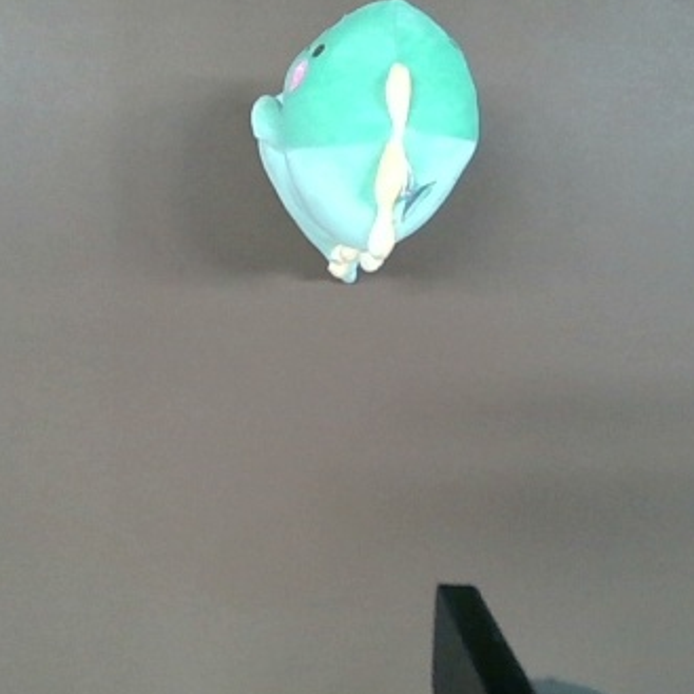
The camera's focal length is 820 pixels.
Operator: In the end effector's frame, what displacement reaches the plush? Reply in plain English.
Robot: Should be 6.7 centimetres right, 11.3 centimetres up and 24.8 centimetres forward.
